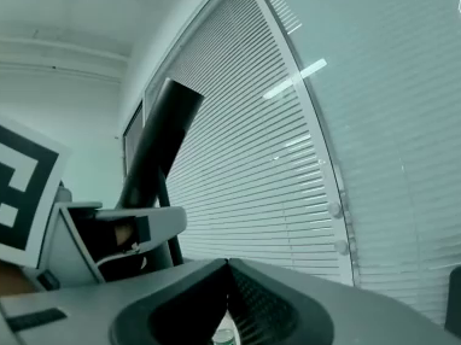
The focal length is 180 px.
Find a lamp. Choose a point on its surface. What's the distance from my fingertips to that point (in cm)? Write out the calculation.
Where the fingertips would meet: at (221, 258), depth ≈ 10.7 cm
Lamp: at (158, 146), depth ≈ 17.9 cm
Forward = object depth - fingertip depth = 17.9 - 10.7 = 7.2 cm
Right of the fingertips ≈ -7.0 cm
Down from the fingertips ≈ -8.0 cm
Distance = √(forward² + right² + down²) = √(7.2² + (-7.0)² + (-8.0)²) = 12.8 cm
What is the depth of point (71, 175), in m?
1.666
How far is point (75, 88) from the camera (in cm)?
188.0
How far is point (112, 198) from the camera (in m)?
1.920
